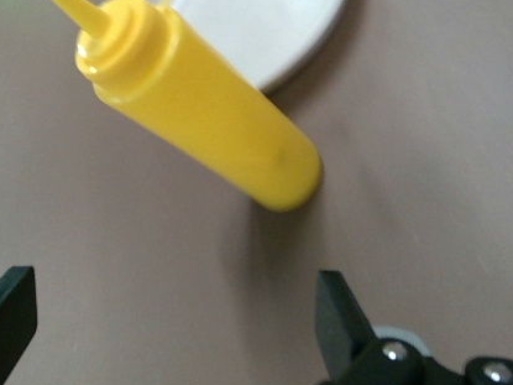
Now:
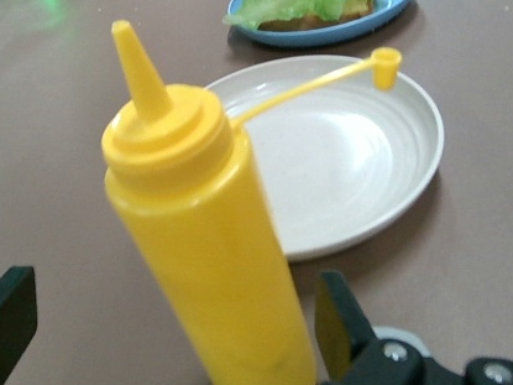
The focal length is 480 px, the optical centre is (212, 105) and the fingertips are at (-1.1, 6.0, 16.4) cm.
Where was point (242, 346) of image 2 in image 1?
[252, 156]
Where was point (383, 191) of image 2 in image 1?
out of view
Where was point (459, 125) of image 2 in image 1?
out of view
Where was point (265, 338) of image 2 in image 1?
[262, 142]
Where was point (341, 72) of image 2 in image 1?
out of view
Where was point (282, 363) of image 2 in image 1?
[283, 153]
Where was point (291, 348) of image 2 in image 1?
[286, 141]
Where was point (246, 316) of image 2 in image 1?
[239, 133]
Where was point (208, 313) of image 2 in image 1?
[213, 144]
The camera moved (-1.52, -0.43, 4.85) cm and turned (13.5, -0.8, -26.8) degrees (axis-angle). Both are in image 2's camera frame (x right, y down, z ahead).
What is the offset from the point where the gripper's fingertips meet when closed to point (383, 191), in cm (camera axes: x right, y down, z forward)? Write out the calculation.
In image 1: out of view, so can't triangulate
Depth by eye ≈ 28.0 cm
Right of the camera = (x - centre x) · depth / focal length = (383 - 212) · 28.0 / 480 = 10.0 cm
Down from the camera = (y - centre y) · depth / focal length = (191 - 105) · 28.0 / 480 = 5.0 cm
From the fingertips = (right, down, depth) - fingertips = (10.0, 5.0, 28.0) - (-1.1, 6.0, 16.4) = (11.1, -1.0, 11.6) cm
Between the fingers? no
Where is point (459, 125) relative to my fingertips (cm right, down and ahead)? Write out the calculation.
In image 1: out of view, so can't triangulate
Depth by eye ≈ 32.4 cm
Right of the camera = (x - centre x) · depth / focal length = (459 - 212) · 32.4 / 480 = 16.7 cm
Down from the camera = (y - centre y) · depth / focal length = (125 - 105) · 32.4 / 480 = 1.4 cm
From the fingertips = (right, down, depth) - fingertips = (16.7, 1.4, 32.4) - (-1.1, 6.0, 16.4) = (17.8, -4.6, 16.0) cm
Between the fingers? no
